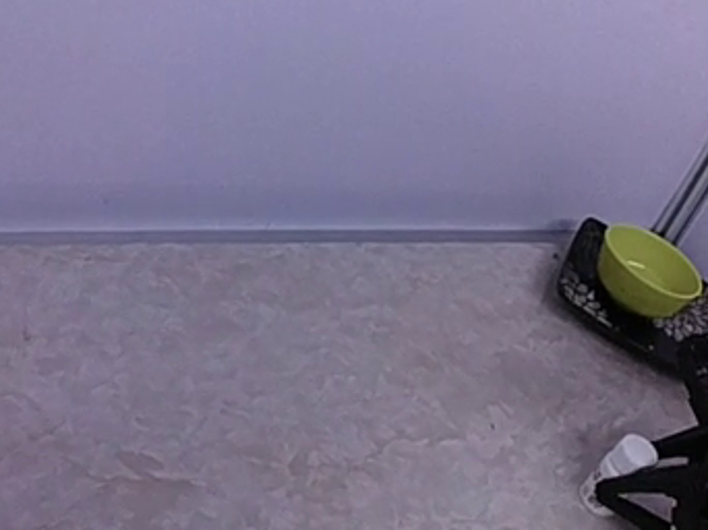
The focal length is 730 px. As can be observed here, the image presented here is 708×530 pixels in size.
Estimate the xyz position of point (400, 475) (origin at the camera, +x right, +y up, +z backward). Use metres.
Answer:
(0.028, -0.135, -0.457)

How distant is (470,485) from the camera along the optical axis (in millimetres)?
465

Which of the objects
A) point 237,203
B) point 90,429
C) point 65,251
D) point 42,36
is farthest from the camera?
point 237,203

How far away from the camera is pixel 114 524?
0.366 meters

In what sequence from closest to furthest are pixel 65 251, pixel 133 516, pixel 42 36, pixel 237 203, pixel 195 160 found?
pixel 133 516 < pixel 42 36 < pixel 65 251 < pixel 195 160 < pixel 237 203

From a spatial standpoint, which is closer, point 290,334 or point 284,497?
point 284,497

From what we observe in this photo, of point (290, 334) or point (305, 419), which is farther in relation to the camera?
point (290, 334)

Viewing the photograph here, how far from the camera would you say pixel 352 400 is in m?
0.496

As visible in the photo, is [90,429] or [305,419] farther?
[305,419]

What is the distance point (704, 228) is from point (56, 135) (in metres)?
0.774

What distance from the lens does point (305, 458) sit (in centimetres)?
44.4

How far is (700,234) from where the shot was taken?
88.7 centimetres

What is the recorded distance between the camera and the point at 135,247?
548mm

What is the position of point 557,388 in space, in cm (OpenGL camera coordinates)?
(16.5, -10.1, -57.3)

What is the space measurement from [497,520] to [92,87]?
0.409m

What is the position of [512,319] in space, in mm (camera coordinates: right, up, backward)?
(138, -48, -628)

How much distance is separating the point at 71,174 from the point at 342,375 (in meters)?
0.258

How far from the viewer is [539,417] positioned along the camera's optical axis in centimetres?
53.8

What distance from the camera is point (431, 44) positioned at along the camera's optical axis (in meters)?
0.589

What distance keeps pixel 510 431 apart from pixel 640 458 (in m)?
0.102

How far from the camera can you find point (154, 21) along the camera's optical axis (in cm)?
48.4

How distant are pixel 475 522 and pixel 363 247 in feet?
0.922

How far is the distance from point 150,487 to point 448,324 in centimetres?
29.2
